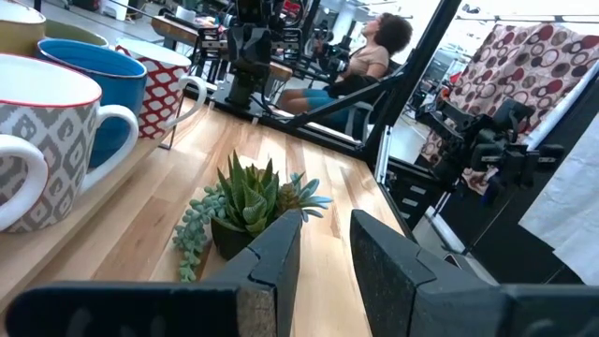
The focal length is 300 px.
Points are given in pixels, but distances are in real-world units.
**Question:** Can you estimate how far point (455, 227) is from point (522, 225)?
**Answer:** Close to 64 centimeters.

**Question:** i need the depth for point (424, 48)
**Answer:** Depth: 69 centimeters.

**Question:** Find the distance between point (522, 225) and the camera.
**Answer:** I'd estimate 209 centimeters.

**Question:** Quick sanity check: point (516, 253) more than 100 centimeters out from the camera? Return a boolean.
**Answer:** True

